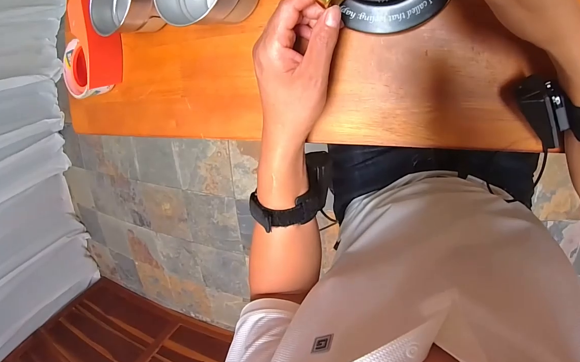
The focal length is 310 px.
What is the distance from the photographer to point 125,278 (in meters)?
2.22

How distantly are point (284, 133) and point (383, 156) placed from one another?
27.2 centimetres

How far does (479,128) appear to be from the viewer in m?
0.25

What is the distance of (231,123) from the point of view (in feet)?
1.14

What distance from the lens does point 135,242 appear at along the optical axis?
73.34 inches

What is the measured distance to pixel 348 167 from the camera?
0.53 meters

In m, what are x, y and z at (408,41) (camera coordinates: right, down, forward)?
(0.105, -0.125, 0.245)

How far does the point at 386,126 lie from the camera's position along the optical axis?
284mm

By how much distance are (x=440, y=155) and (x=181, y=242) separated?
1545 mm

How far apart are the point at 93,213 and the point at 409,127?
2.42 meters

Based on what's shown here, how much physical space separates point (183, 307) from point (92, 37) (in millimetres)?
2071

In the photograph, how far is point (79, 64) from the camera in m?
0.36

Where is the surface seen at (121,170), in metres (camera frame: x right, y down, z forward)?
(-1.004, -0.032, 1.658)

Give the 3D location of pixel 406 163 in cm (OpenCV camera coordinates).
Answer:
(18.1, -2.5, 46.1)

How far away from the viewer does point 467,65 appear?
23.4 cm

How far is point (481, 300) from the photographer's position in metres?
0.20
